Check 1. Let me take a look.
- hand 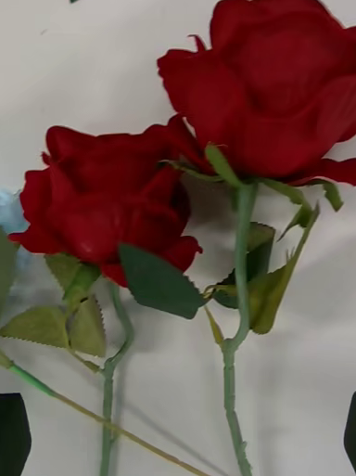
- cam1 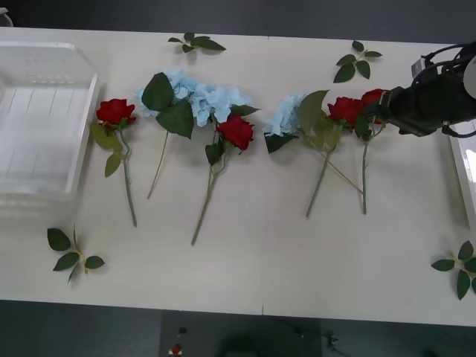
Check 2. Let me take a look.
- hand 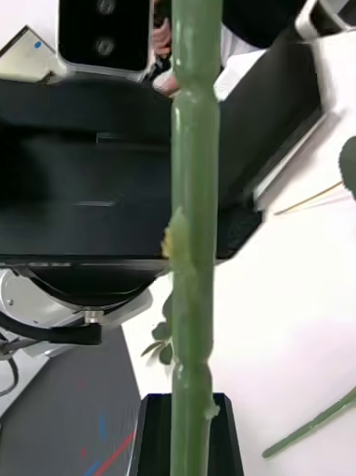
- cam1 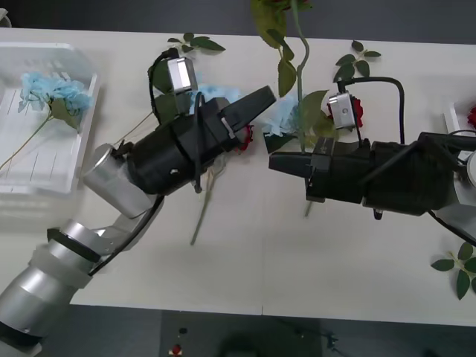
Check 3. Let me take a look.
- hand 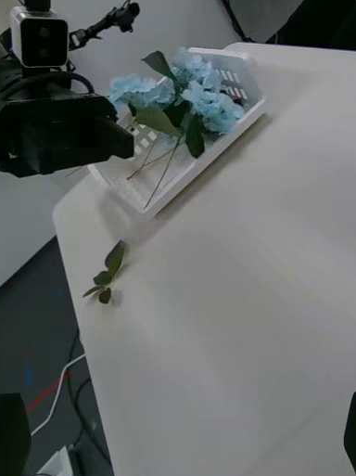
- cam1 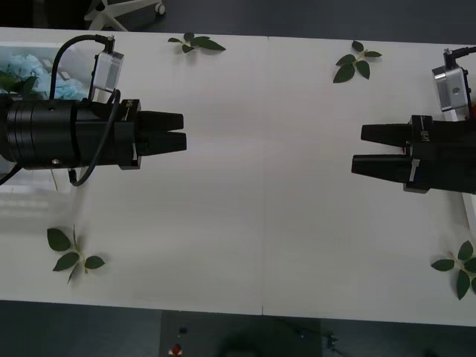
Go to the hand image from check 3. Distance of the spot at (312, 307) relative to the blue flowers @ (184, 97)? Approximately 44 centimetres.
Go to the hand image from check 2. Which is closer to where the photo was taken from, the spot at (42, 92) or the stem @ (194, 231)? The stem @ (194, 231).
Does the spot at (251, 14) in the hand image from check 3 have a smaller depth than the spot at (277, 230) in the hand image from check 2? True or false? False.
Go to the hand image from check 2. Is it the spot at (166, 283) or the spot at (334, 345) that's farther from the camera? The spot at (166, 283).
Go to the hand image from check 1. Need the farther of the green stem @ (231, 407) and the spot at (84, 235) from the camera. The green stem @ (231, 407).
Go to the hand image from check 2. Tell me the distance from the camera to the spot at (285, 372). Approximately 40 centimetres.
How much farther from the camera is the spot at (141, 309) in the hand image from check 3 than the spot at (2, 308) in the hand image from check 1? 38 centimetres.
